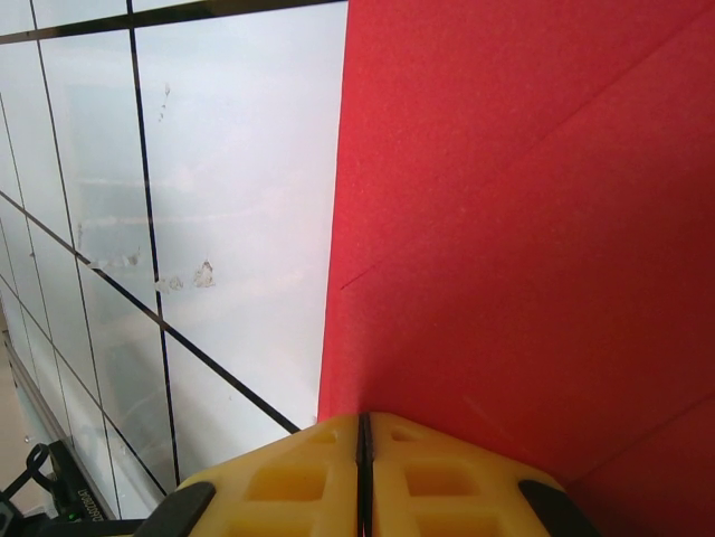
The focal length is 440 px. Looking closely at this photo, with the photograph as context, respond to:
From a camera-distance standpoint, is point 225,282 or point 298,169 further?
point 225,282

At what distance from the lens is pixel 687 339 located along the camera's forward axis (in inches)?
2.00

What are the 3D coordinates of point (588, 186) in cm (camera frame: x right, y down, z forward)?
(2.8, -1.1, 5.4)

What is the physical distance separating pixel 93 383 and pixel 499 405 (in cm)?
27.1

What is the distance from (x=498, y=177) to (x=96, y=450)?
346 millimetres

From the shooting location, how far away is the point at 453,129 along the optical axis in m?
0.064

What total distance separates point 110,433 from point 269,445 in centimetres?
24.3

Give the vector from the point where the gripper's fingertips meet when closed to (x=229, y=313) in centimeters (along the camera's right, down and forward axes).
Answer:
(-3.9, -2.3, 3.4)

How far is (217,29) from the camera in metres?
0.101

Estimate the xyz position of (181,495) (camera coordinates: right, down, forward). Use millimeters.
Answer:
(-25, 31, 61)

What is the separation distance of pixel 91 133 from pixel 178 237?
7.4cm

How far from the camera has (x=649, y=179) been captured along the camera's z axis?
0.049 metres

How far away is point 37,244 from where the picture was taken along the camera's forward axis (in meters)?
0.287

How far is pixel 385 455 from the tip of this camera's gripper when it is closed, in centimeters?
2.3

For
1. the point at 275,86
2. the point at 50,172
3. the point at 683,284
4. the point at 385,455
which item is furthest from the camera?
the point at 50,172

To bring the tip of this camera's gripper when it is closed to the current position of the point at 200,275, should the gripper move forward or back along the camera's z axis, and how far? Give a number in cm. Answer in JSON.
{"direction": "forward", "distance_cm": 4.1}

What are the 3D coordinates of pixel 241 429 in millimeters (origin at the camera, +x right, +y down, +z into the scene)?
(-36, 49, 138)

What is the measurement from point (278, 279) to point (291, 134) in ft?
0.111

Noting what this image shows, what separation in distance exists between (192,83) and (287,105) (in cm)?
4.0

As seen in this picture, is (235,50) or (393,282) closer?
(393,282)

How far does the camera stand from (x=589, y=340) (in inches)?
2.29

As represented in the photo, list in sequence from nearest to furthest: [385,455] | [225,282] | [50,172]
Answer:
1. [385,455]
2. [225,282]
3. [50,172]

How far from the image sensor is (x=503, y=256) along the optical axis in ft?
0.208

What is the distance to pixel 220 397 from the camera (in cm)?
14.4

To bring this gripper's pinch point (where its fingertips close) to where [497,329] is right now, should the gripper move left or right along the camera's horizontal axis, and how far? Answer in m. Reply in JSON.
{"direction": "right", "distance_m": 0.019}

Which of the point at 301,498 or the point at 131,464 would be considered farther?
the point at 131,464

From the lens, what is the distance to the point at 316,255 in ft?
0.310
